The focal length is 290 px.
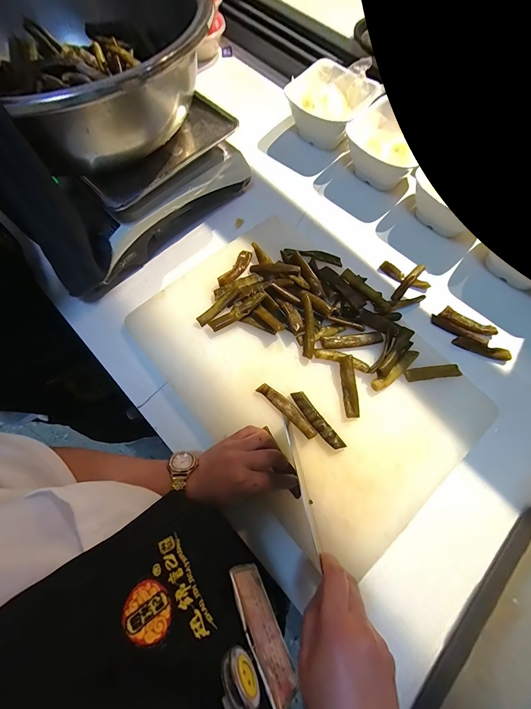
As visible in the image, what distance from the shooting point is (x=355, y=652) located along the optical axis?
21.5cm

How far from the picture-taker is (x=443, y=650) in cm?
32.3

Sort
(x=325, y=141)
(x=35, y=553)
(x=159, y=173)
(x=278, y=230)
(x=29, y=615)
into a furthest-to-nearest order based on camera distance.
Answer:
(x=325, y=141) > (x=278, y=230) > (x=159, y=173) > (x=35, y=553) > (x=29, y=615)

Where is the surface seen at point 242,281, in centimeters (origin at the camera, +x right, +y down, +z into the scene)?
(-3.7, -11.6, 45.8)

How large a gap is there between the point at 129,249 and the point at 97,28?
0.355 metres

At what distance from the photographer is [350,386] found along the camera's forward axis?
39.2cm

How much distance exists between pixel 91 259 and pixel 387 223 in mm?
506

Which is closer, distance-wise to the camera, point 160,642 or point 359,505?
point 160,642

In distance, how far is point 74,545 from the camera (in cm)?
17.6

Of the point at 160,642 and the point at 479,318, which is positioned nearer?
the point at 160,642

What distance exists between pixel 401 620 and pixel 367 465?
174 mm

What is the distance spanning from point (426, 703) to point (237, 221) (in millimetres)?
681

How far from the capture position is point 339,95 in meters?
0.560

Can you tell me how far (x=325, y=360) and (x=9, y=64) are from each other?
0.641 metres

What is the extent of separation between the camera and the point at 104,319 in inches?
18.10

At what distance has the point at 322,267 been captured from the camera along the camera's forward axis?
459 mm

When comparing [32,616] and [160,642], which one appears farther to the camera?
[160,642]

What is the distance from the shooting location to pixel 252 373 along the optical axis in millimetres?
407

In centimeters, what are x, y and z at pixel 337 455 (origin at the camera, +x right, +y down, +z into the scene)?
(9.5, 13.2, 37.8)

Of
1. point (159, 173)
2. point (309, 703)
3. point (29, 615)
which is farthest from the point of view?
point (159, 173)

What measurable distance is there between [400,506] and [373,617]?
0.129 meters

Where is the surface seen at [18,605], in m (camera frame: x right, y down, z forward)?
(-0.123, 0.124, 0.143)

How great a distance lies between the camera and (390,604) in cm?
34.3
